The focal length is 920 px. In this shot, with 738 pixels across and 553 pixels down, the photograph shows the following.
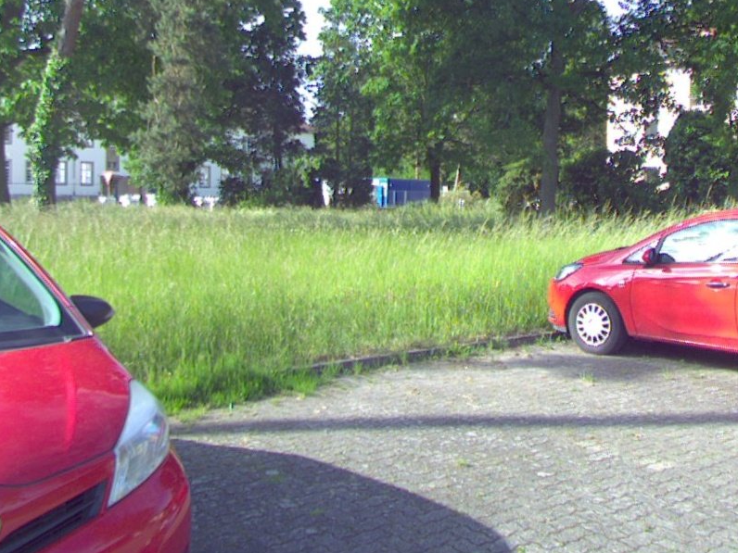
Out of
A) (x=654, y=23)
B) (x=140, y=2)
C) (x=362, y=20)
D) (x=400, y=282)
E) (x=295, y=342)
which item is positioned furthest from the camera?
(x=362, y=20)

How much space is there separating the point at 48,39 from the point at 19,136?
11.6 ft

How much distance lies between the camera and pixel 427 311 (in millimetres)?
9472

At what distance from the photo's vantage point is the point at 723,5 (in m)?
28.1

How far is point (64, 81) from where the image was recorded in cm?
2488

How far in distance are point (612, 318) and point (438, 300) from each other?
1.76 metres

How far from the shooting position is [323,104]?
5348 centimetres

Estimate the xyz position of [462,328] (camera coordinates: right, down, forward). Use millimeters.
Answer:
(927, 491, 9251)

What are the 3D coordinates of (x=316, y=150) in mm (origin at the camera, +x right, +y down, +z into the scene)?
(-3086, -7197, 54199)

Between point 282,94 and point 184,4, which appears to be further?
point 282,94

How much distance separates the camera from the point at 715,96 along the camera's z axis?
3352 cm

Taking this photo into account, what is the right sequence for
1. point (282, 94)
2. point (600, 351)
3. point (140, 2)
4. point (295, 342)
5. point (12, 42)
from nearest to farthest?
point (295, 342) < point (600, 351) < point (140, 2) < point (12, 42) < point (282, 94)

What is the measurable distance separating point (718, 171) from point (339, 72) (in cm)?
2316

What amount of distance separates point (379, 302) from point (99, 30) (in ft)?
67.3

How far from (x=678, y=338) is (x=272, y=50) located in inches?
1931

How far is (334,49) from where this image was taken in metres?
54.1

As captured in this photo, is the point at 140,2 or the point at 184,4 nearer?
the point at 184,4

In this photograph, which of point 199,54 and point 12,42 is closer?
point 199,54

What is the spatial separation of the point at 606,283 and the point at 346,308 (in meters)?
2.52

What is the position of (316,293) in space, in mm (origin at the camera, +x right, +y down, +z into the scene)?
(-514, 157, 9168)

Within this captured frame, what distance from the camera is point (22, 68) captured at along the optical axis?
1081 inches

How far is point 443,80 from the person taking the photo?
32.0 meters

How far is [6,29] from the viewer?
26.0 m
